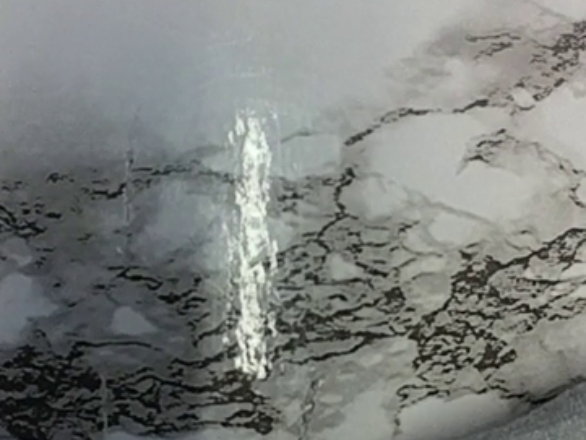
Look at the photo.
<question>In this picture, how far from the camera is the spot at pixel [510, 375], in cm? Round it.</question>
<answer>11 cm</answer>
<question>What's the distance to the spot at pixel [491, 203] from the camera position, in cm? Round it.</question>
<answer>11 cm</answer>
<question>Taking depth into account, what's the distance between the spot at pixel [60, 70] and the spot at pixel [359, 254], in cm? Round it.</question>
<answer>7 cm</answer>
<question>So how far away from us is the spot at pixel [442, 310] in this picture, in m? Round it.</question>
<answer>0.11 m</answer>
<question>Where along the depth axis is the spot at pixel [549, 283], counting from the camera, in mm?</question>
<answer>116 mm</answer>
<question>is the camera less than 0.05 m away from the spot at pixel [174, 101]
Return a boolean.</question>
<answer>false</answer>
